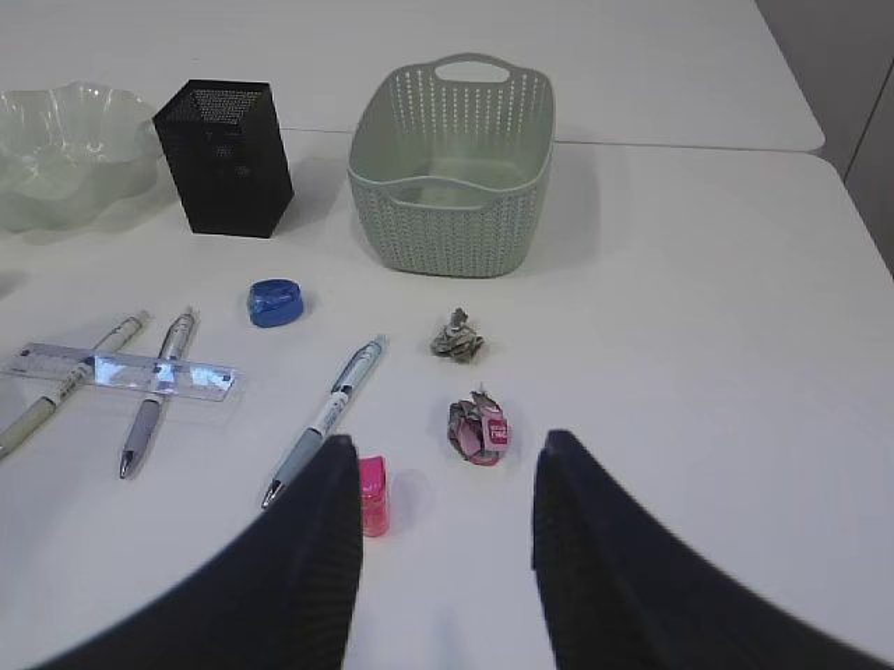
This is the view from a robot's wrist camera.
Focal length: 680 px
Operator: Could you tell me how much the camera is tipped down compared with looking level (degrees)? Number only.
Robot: 45
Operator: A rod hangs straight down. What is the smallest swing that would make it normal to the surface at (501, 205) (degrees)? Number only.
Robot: 78
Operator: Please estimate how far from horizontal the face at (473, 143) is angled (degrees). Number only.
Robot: 81
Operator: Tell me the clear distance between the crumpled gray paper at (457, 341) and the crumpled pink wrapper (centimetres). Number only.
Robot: 5.1
